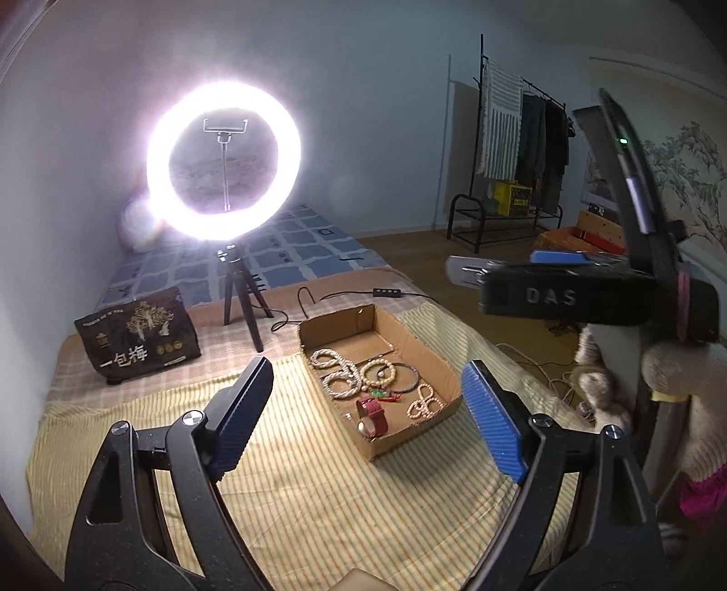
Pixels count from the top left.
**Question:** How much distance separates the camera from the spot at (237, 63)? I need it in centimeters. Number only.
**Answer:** 110.6

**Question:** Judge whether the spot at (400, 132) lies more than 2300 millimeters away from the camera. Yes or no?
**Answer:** No.

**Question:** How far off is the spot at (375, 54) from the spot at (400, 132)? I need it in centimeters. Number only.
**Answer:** 63.6

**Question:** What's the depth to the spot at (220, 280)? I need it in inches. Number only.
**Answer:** 30.3

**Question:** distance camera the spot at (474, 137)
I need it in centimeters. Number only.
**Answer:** 211.7

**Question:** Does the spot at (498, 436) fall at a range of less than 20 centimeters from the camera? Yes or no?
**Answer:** Yes.

